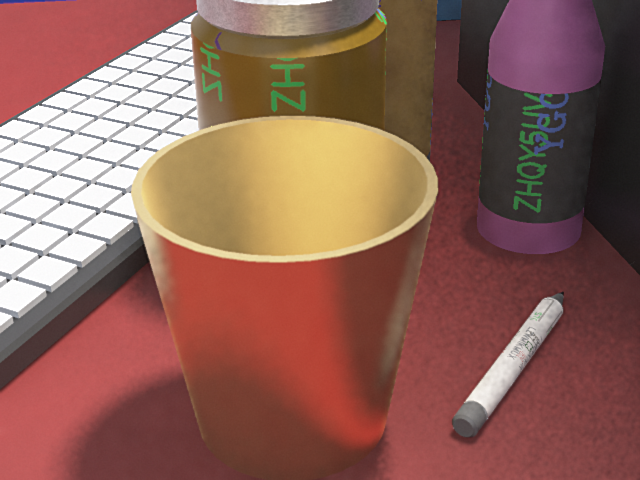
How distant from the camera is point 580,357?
15.72 inches

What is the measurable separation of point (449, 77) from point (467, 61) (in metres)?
0.03

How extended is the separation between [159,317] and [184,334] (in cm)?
10.3

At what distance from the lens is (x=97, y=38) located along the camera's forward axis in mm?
683

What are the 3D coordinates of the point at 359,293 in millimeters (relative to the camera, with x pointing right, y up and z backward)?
(11, -15, -302)

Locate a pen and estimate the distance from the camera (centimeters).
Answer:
(507, 367), 38.0 centimeters

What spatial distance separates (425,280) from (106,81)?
232 mm

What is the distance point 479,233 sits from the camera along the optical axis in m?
0.47

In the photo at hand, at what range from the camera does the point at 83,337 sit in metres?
0.41

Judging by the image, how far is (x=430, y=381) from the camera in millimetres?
389

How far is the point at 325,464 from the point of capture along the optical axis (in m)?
0.34

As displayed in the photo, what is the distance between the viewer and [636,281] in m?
0.44

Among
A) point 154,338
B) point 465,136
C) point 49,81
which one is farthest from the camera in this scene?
point 49,81

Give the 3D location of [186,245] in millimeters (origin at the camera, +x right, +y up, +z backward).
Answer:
(-36, -1, -295)

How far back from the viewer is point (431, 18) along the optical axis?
18.49 inches

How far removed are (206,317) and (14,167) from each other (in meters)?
0.22

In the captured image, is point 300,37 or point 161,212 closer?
point 161,212

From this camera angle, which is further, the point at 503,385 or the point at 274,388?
the point at 503,385
